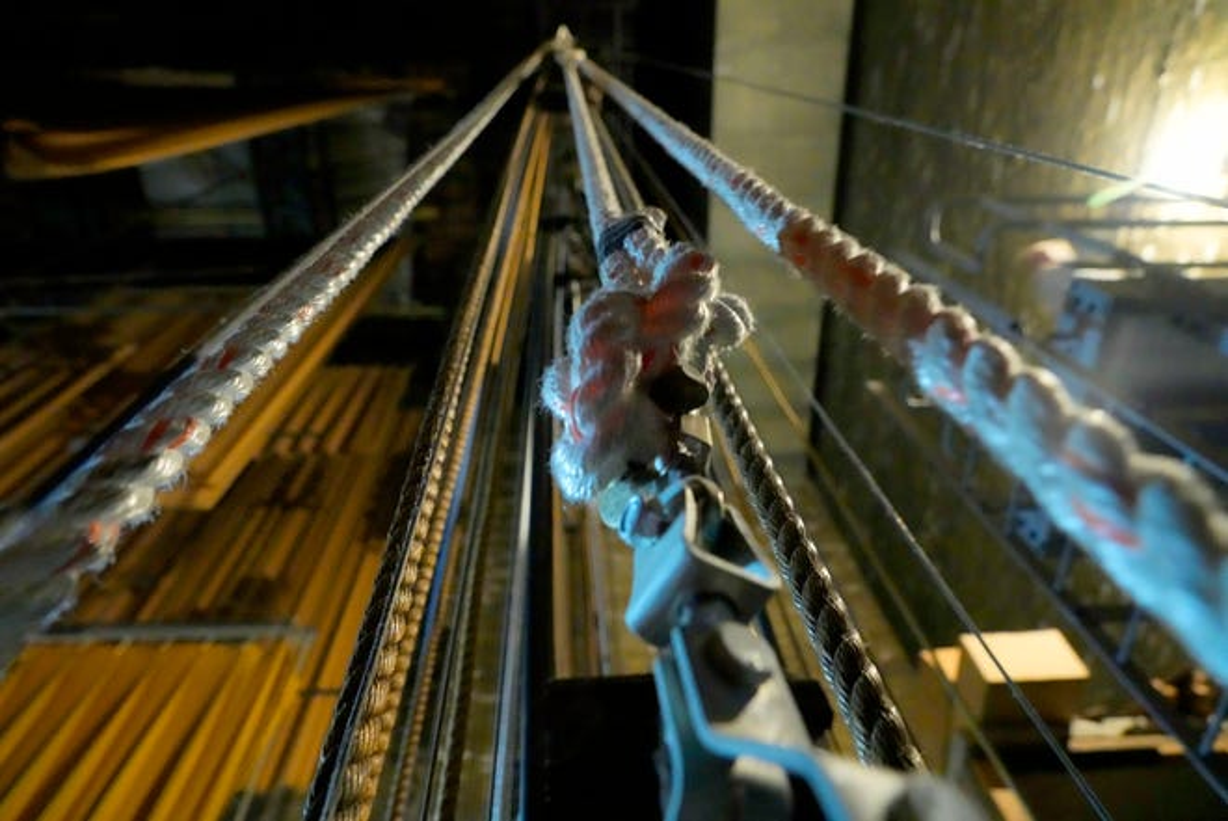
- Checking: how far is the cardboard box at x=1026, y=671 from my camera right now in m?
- 2.8 m.
